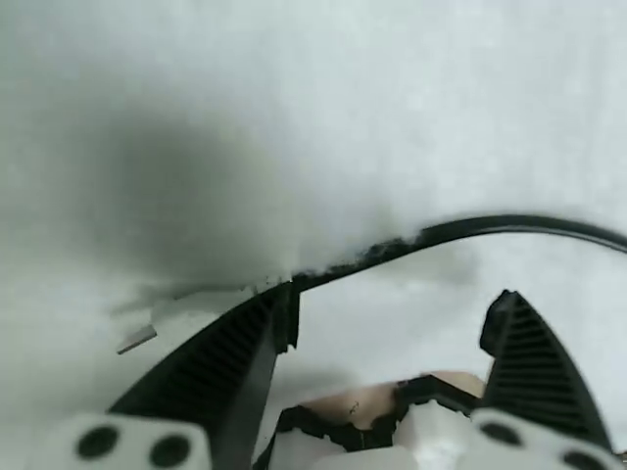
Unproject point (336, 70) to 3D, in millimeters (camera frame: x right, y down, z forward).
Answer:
(2, -31, 82)

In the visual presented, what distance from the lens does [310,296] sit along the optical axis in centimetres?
12.3

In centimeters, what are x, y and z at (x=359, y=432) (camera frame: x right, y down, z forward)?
(1.4, 7.8, 17.6)

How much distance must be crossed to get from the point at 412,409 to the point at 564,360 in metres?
0.075

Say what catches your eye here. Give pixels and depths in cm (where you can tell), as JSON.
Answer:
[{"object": "metal prong", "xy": [137, 340], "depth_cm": 13.4}, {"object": "black cable", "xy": [508, 226]}]

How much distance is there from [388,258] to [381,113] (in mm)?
40

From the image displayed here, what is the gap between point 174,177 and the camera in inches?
3.70

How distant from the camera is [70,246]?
0.351 ft

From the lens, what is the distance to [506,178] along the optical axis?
0.099 meters

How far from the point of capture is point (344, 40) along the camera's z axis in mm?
79

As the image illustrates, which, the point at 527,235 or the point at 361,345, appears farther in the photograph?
the point at 361,345

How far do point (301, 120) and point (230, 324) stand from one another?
5.1cm

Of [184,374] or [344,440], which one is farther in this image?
[344,440]

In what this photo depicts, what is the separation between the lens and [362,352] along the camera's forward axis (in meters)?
0.141

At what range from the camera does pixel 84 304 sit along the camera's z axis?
12.2 centimetres

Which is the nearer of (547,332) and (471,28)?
(471,28)

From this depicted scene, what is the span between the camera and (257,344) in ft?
0.332

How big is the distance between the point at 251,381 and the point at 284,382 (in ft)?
0.184
